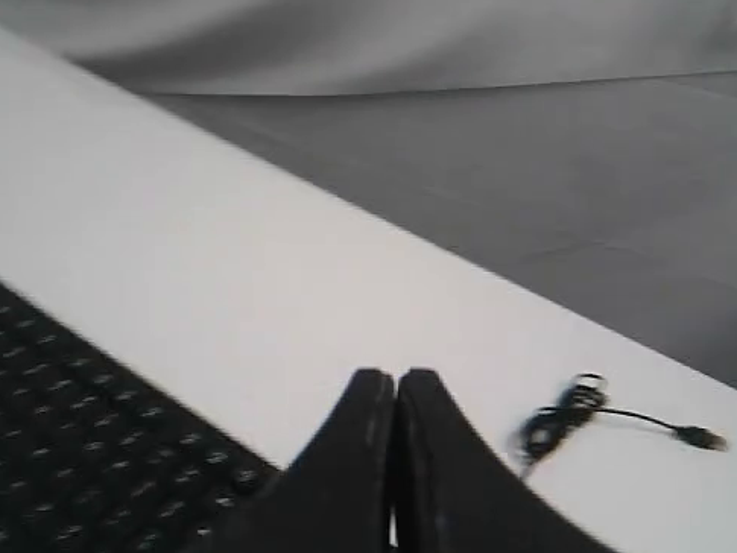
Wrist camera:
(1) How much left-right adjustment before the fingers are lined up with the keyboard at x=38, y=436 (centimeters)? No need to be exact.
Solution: Left: 17 centimeters.
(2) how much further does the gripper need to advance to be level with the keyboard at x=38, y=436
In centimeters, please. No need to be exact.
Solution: About 22 centimeters.
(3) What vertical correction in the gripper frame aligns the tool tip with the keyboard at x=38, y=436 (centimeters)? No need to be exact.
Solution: Down: 14 centimeters.
